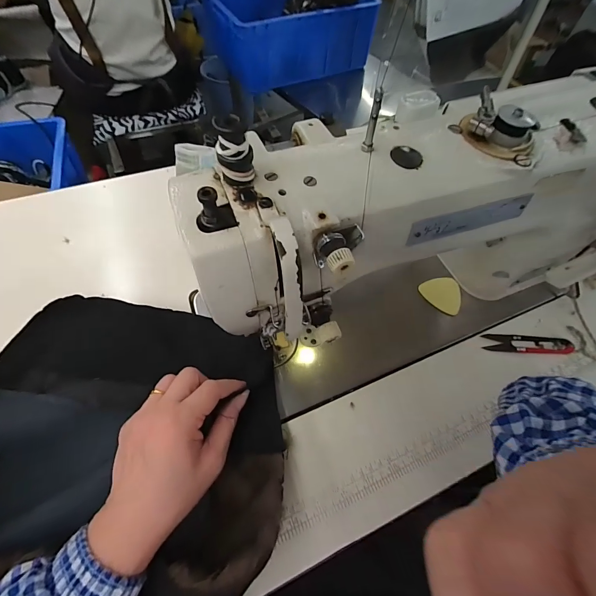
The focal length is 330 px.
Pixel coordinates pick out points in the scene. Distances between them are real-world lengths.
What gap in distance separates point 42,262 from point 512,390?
532 mm

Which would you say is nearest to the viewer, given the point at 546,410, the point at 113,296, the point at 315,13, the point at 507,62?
the point at 546,410

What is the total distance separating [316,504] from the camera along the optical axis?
309 millimetres

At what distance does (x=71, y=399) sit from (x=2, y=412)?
0.046m

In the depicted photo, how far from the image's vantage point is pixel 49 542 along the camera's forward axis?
0.866 ft

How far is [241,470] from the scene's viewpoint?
295 millimetres

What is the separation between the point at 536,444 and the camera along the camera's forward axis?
172 mm

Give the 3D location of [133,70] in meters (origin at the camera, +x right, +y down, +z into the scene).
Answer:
(-0.458, -0.637, 0.906)

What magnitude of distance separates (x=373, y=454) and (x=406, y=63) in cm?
61.7

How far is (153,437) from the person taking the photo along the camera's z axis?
25.6 cm

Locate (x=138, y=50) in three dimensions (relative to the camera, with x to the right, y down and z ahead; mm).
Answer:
(-427, -668, 871)

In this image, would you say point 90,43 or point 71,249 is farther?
point 90,43

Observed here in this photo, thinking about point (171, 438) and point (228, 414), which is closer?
point (171, 438)

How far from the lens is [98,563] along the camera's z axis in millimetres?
228

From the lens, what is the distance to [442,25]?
0.460 metres

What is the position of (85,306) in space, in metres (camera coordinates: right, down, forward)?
(-0.225, 0.008, 0.363)

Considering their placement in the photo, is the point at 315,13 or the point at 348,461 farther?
the point at 315,13

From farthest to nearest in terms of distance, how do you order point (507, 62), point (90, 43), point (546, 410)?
point (90, 43) → point (507, 62) → point (546, 410)

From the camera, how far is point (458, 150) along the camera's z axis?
0.214 meters

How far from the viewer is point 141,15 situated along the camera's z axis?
2.669 feet

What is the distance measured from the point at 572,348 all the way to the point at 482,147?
1.020 ft

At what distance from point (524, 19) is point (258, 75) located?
82.2 centimetres

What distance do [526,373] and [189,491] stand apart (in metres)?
0.376
